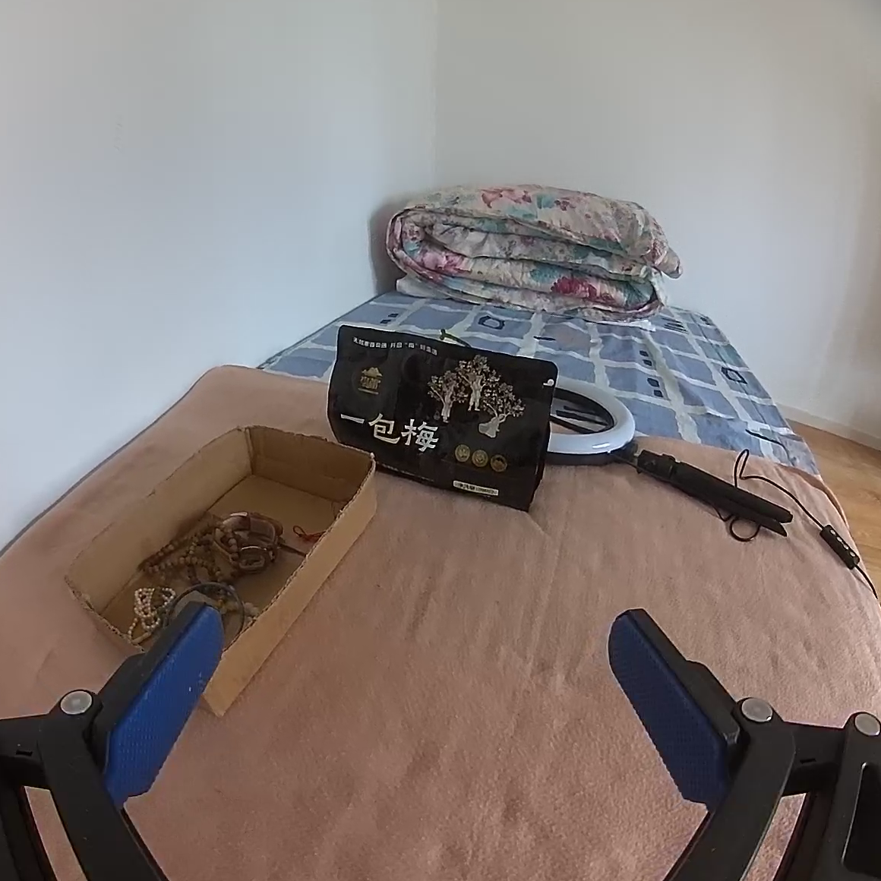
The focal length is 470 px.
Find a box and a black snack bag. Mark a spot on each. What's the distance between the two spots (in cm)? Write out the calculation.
Box: at (317, 484), depth ≈ 47.0 cm
Black snack bag: at (452, 416), depth ≈ 46.3 cm
Offset in the image plane ≈ 15.3 cm
Depth offset = 47.0 − 46.3 = 0.7 cm
Straight-line distance = √(offset in the image plane² + depth offset²) = √(15.3² + 0.7²) = 15.3 cm
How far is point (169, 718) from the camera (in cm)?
7.7
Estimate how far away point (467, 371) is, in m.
0.440
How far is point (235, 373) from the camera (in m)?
0.693
